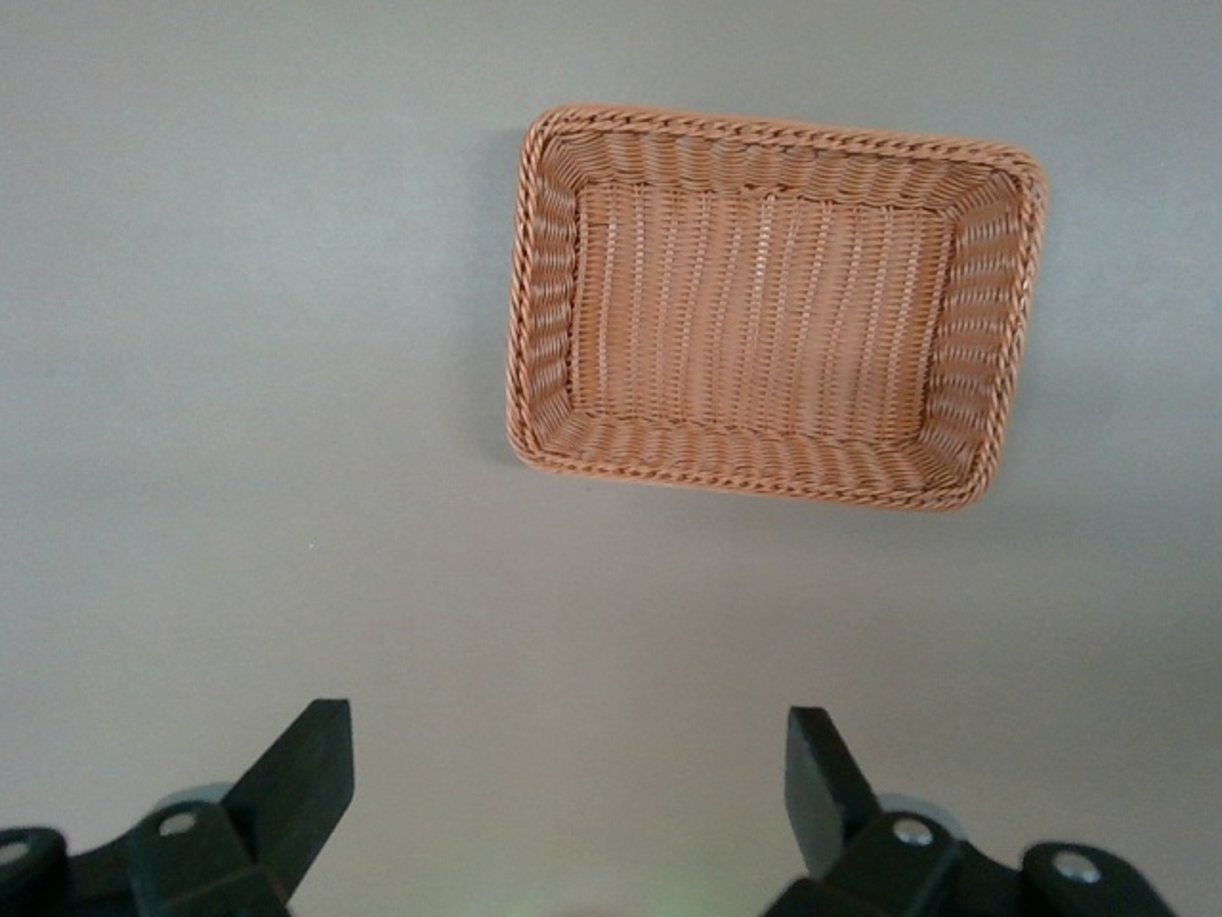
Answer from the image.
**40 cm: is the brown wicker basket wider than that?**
no

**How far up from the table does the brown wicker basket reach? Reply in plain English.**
It stands 6.4 cm high.

